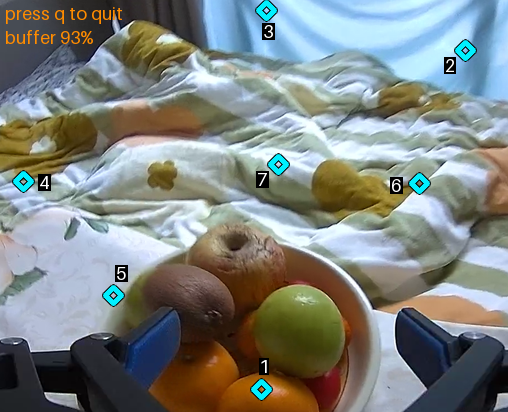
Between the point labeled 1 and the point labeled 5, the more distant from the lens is the point labeled 5.
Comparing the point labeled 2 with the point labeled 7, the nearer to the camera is the point labeled 7.
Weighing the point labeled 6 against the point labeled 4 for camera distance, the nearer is the point labeled 6.
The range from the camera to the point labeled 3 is 1.46m.
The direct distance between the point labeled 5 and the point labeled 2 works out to 1.31m.
